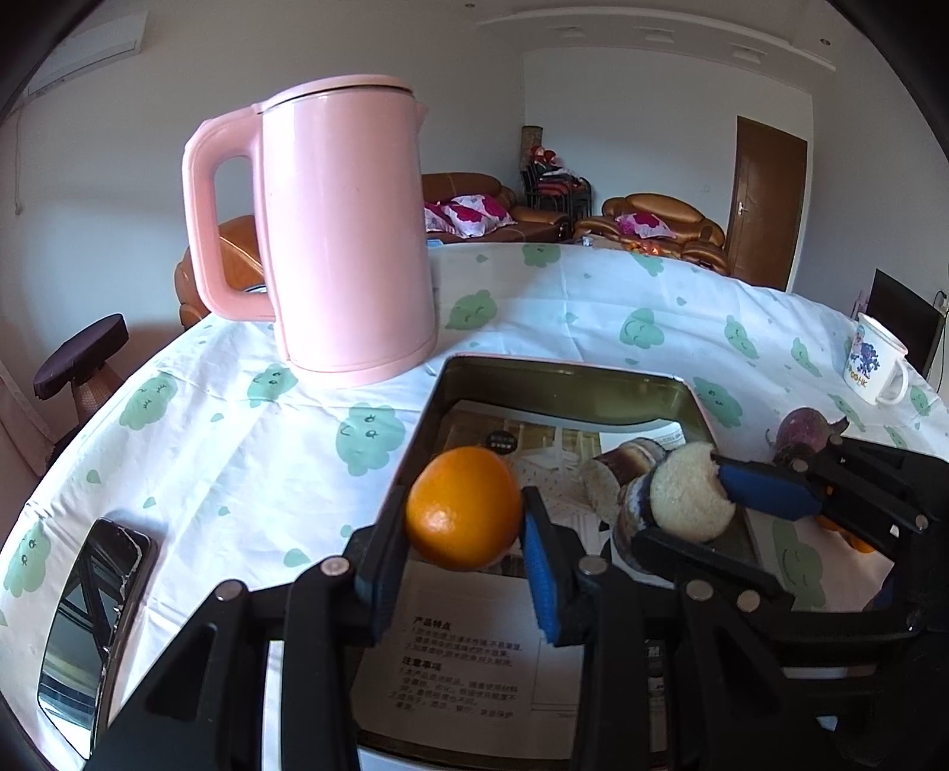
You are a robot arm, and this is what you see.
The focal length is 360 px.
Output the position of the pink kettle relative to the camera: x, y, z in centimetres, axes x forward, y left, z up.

(17.4, 8.3, 16.1)

